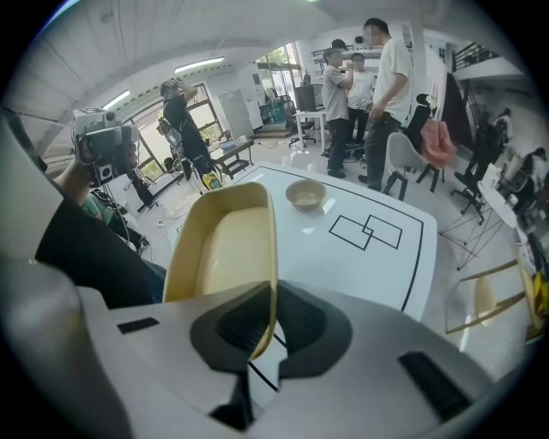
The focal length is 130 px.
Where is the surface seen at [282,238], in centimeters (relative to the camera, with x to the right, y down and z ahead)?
(2.5, 5.6, 33.7)

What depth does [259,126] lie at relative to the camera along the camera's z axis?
4.555m

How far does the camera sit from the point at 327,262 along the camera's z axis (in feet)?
0.872

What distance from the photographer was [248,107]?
154.33 inches

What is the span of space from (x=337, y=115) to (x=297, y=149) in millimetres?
1525

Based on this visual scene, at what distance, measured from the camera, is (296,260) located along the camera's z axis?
0.949 feet

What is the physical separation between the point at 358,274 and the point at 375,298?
0.060m

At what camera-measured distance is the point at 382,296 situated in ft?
0.609

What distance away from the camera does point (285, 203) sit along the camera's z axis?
42.3 centimetres

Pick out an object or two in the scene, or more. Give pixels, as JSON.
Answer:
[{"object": "container", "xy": [227, 249]}]

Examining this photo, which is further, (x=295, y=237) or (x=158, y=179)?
(x=158, y=179)

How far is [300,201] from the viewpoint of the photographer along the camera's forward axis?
1.313 ft

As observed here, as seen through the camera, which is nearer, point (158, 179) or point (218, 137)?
point (158, 179)

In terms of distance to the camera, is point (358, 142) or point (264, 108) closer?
point (358, 142)

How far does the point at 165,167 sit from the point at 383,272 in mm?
5326

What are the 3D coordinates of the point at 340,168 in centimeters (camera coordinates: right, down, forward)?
(94.9, -68.7, 163.7)

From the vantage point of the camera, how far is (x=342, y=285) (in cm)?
22.5

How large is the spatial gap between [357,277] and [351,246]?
0.240 ft
